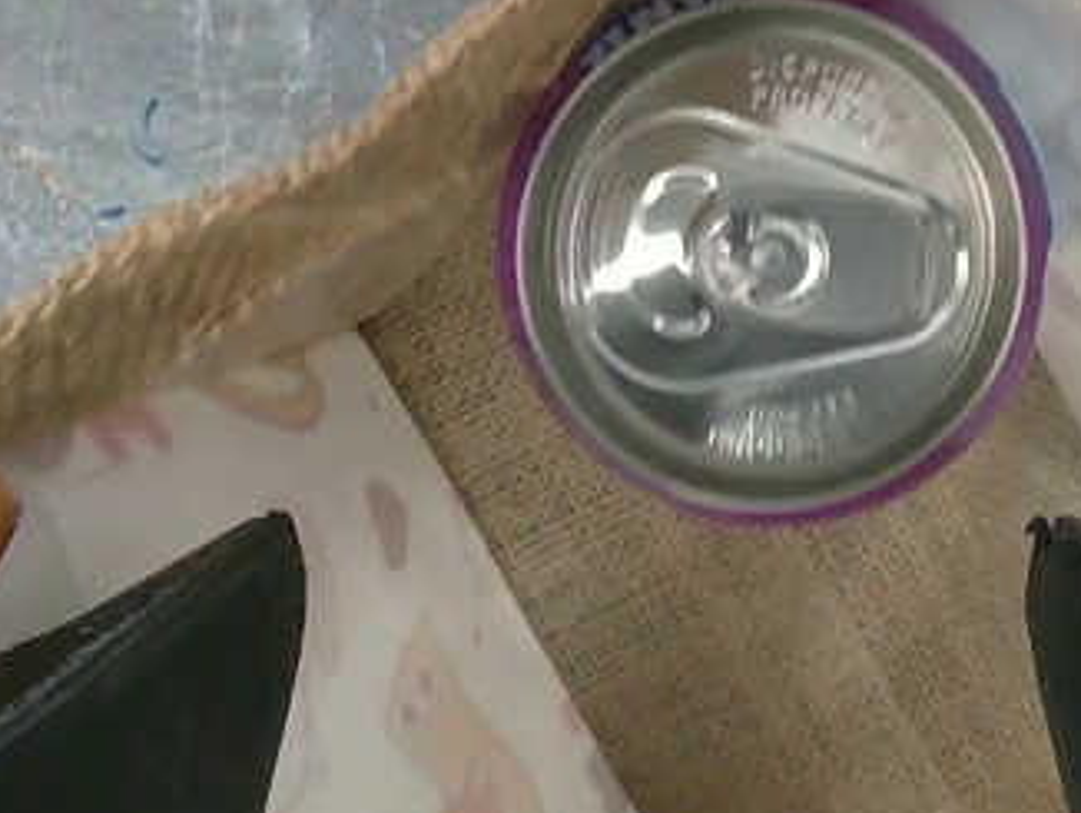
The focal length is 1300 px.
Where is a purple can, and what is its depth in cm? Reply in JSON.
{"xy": [777, 214], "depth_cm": 13.6}
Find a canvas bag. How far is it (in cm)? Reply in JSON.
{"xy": [833, 768], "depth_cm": 26.0}
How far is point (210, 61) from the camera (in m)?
0.255
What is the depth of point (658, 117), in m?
0.137
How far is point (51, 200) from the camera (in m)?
0.261
